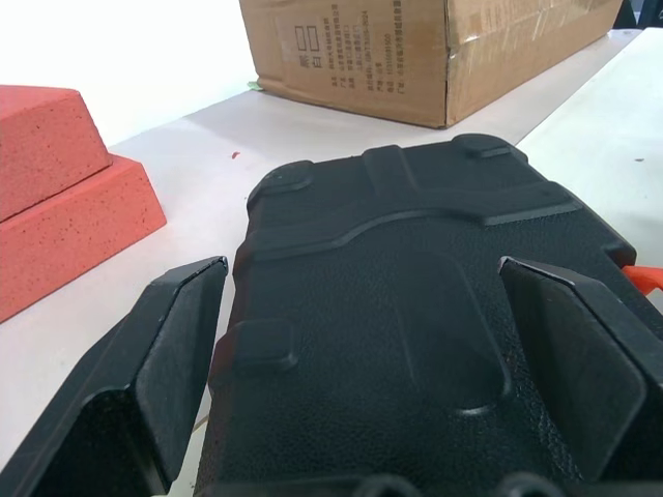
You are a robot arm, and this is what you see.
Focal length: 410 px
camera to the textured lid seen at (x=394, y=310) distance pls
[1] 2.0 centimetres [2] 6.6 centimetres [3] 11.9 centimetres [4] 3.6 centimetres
3
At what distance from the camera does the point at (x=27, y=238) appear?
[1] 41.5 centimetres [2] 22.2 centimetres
2
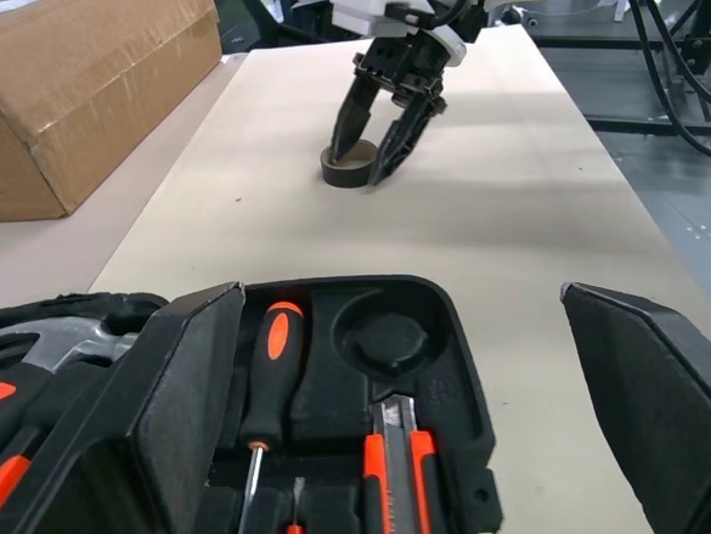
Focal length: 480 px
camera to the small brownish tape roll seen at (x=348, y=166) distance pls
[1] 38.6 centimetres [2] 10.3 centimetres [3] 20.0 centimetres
1
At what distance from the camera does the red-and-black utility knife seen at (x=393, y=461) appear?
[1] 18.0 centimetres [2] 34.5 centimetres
1
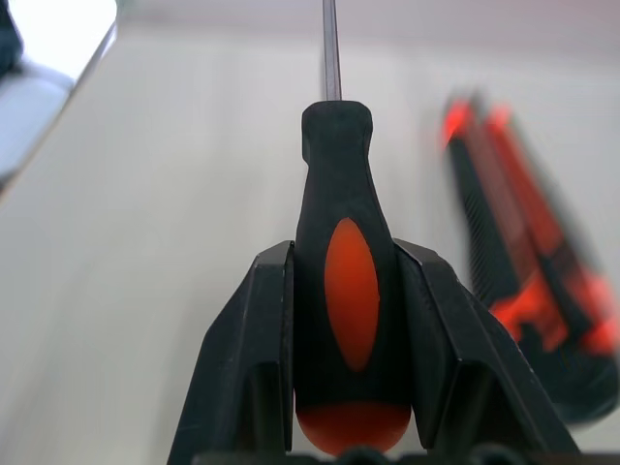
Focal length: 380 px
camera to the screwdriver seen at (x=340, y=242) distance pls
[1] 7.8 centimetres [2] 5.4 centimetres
1
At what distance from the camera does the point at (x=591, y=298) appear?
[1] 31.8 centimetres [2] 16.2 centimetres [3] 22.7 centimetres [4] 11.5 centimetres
4
